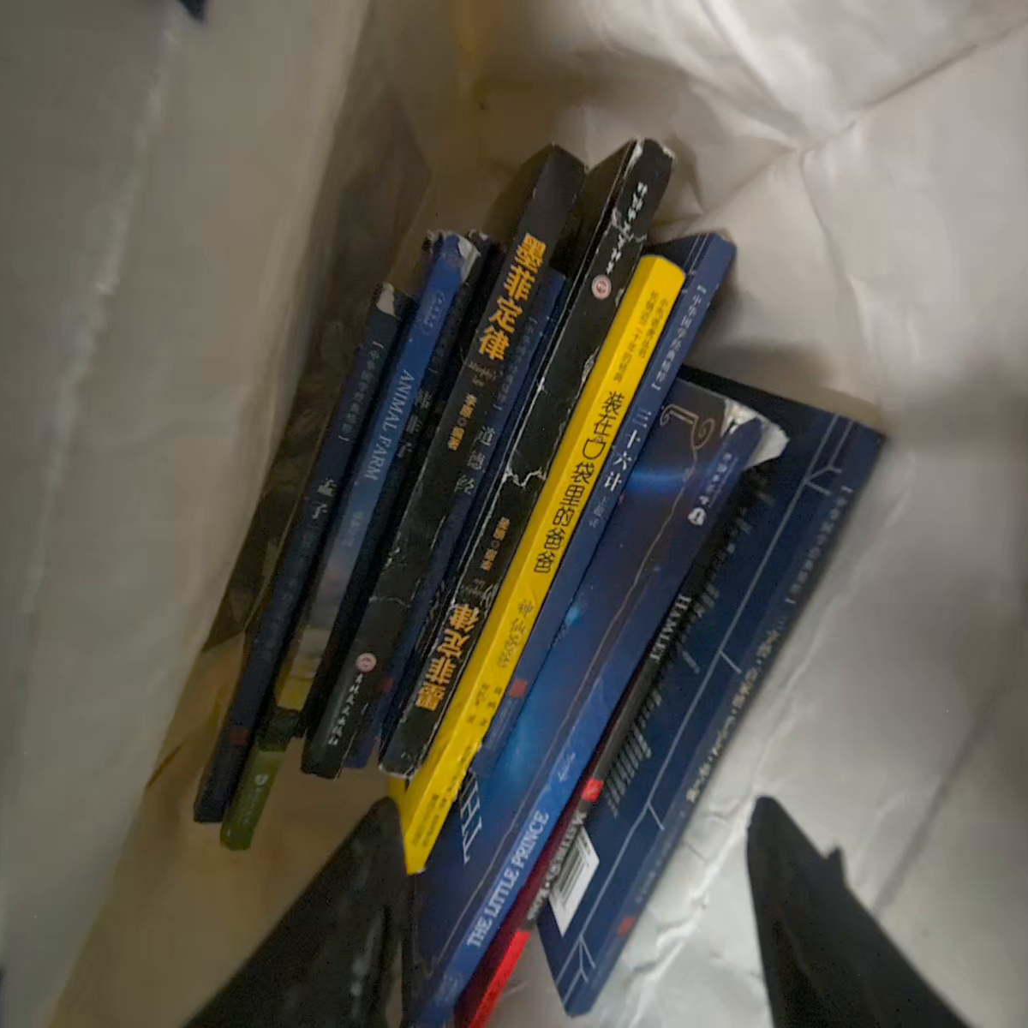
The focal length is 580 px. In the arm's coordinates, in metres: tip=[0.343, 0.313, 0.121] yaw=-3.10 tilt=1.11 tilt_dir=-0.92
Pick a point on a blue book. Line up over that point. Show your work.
Blue book: pixel (808, 487)
Spot straight below the gripper: (802, 799)
Error right in the image: about 0.018 m
Error up in the image: about 0.070 m
Image right, in the arm's axes = (cos(yaw), sin(yaw)) = (cos(-3.10), sin(-3.10)) = (-0.999, -0.042)
Image up, in the arm's axes = (-sin(yaw), cos(yaw)) = (0.042, -0.999)
Move = error right * image right + error up * image up = 0.018 * (-0.999, -0.042) + 0.070 * (0.042, -0.999) = (-0.015, -0.071) m
Target = tip + move = (0.343, 0.313) + (-0.015, -0.071) = (0.328, 0.242) m
Distance to move = sqrt((-0.015)^2 + (-0.071)^2) = 0.073 m
Lined up already (within 0.02 m)? 0.073 >= 0.02, so no
